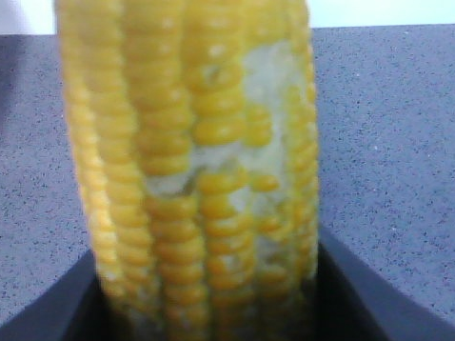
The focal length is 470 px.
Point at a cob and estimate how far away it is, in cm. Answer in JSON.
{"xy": [183, 29], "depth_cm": 7.2}
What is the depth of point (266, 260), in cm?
8.5
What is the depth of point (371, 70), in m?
0.48
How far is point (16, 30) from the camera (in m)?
0.59
